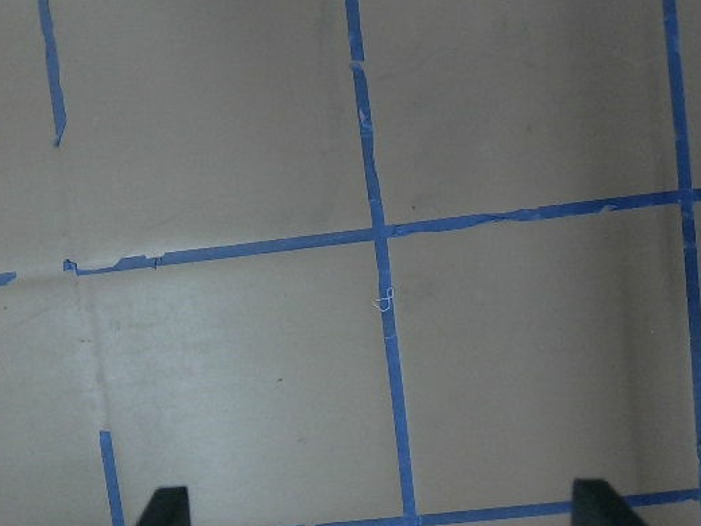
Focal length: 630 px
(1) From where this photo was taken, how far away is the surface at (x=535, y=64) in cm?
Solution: About 48.9 cm
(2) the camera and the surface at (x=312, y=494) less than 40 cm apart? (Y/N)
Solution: N
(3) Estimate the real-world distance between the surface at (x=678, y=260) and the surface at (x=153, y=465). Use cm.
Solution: About 45.6 cm
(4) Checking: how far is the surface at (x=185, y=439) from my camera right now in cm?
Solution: About 51.7 cm
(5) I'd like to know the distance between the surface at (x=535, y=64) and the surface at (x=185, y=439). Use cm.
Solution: About 41.1 cm
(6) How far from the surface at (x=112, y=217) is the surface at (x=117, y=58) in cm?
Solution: About 12.7 cm
